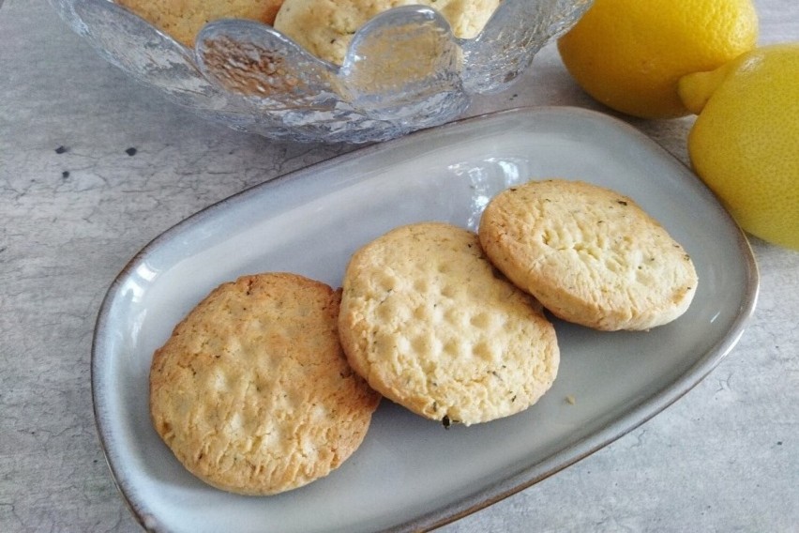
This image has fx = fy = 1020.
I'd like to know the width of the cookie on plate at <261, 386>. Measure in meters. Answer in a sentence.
The cookie on plate at <261, 386> measures 0.064 meters across.
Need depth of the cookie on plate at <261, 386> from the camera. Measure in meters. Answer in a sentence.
The camera is separated from the cookie on plate at <261, 386> by 0.288 meters.
